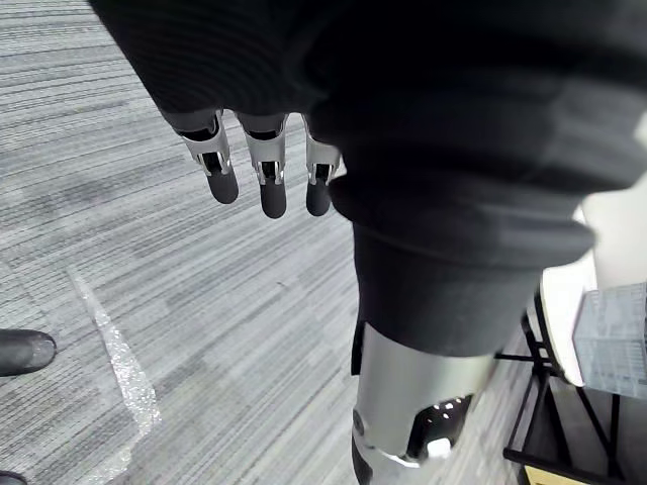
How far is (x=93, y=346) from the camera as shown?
1.652ft

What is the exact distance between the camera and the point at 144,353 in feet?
1.784

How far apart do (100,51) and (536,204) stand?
0.767 metres

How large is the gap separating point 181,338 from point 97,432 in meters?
0.180

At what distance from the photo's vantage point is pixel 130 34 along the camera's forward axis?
0.204 feet

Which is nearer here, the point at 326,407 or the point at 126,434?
the point at 126,434

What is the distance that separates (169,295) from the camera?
578 millimetres

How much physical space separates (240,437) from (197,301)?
0.290 m

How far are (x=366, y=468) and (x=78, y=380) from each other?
59.0 centimetres

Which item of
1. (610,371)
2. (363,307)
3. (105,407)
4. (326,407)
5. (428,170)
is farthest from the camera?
(610,371)

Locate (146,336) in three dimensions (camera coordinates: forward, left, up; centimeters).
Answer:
(54.9, 33.0, -14.8)

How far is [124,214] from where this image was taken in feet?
1.805

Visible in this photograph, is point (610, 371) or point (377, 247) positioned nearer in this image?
point (377, 247)

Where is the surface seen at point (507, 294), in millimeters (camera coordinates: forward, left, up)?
(58, -34, -8)

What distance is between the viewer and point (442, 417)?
70mm

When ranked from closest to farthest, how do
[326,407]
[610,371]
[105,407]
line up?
[105,407]
[326,407]
[610,371]

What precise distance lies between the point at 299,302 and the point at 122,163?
460 mm

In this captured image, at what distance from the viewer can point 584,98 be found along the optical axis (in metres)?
0.044

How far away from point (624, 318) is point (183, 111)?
1425mm

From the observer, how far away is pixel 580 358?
44.01 inches

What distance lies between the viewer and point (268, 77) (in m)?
0.066

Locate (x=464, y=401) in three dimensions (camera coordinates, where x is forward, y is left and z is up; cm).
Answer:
(7.0, -3.0, -3.4)

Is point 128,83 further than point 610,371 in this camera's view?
No
